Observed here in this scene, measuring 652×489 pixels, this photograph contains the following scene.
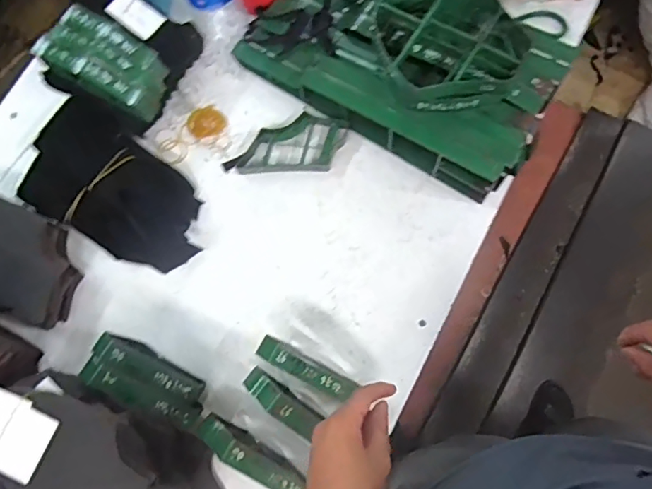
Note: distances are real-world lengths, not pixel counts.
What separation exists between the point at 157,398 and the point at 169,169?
37.0 centimetres

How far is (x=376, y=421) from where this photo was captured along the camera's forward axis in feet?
1.590

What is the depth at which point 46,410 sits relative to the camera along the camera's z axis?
23.15 inches

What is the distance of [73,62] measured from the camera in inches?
31.31

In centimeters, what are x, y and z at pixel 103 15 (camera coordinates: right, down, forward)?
(-35.1, -36.4, 82.8)

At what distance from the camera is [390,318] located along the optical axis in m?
0.819

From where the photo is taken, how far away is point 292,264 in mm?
845

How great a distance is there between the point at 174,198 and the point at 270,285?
0.694 ft

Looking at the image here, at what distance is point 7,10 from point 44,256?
1669mm

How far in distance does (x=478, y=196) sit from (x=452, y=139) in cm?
12.9

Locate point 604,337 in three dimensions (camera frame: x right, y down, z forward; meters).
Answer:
(0.795, 0.265, 1.399)

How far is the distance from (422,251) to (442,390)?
72.9 centimetres

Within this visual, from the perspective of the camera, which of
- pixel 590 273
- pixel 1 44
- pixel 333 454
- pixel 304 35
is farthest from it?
pixel 1 44

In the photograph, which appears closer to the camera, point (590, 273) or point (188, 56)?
point (188, 56)

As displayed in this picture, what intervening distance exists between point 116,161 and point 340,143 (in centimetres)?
36.0

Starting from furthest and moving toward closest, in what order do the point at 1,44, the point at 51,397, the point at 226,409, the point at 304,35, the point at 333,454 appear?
the point at 1,44 → the point at 304,35 → the point at 226,409 → the point at 51,397 → the point at 333,454

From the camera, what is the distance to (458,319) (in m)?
1.447

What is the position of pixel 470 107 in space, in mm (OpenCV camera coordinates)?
(220, -208, 754)

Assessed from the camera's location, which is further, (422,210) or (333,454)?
(422,210)

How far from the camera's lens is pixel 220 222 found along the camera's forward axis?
862 millimetres

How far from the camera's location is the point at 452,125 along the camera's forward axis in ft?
2.508

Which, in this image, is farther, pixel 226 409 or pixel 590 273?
pixel 590 273

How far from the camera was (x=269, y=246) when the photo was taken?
2.794 ft
